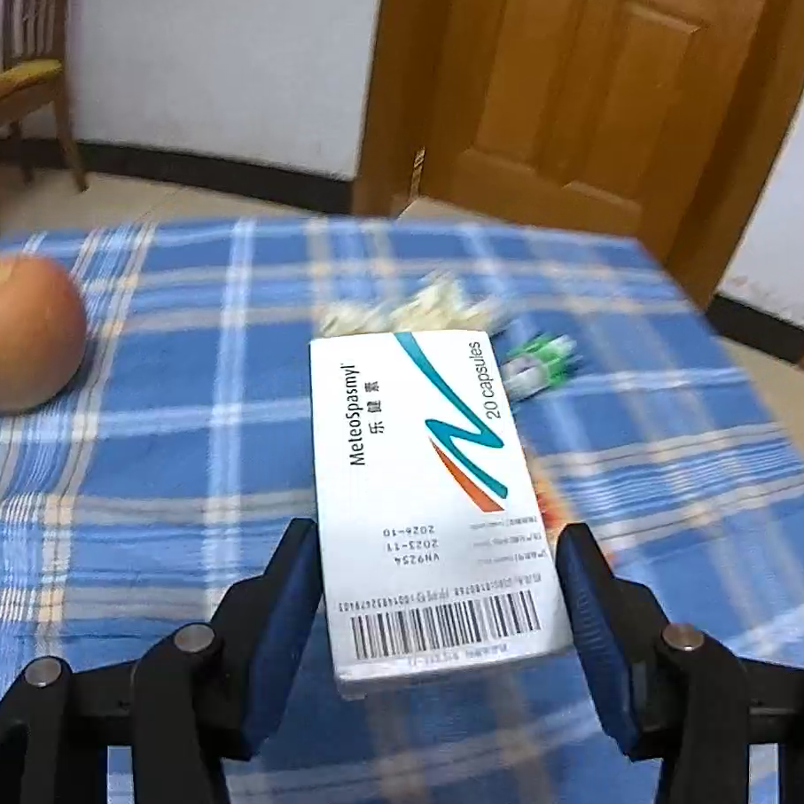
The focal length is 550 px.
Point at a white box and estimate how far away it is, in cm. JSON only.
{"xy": [435, 557], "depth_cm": 10.6}
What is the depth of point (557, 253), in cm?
36.8
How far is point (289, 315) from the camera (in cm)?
27.0
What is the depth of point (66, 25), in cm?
110.4
